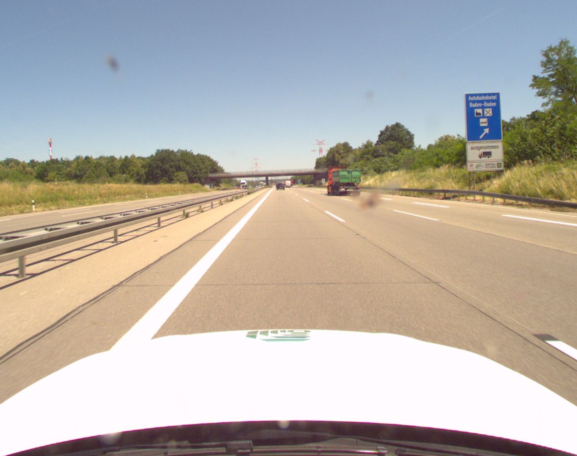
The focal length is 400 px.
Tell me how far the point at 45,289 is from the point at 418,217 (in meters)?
14.3

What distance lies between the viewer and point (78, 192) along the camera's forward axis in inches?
2048

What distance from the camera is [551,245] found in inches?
376

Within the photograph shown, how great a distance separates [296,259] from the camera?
805cm

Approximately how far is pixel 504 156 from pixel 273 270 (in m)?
32.1

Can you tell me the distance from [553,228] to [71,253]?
14.0 m

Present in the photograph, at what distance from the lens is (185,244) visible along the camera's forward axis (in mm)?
10134

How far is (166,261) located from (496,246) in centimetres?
734

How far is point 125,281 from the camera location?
636 centimetres

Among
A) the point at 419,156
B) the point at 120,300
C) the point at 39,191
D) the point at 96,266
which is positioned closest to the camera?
the point at 120,300

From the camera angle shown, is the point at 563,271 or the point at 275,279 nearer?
the point at 275,279

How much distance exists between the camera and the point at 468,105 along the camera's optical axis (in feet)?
106

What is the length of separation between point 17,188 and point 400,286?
45.5 meters

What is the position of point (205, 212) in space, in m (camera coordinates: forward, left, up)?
(21.70, 4.64, 0.87)

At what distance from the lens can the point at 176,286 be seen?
634 centimetres

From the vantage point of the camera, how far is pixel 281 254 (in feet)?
28.5

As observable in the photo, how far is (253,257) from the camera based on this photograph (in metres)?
8.31

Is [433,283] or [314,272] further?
[314,272]

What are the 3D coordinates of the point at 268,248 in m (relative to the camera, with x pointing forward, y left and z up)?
(9.36, 0.50, -0.45)

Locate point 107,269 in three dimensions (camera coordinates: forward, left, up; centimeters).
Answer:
(717, 329, -72)

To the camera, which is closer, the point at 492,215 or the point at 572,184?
the point at 492,215

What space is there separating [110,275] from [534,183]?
28.1m

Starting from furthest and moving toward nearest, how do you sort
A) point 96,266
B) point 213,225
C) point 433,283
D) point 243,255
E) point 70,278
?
point 213,225, point 243,255, point 96,266, point 70,278, point 433,283
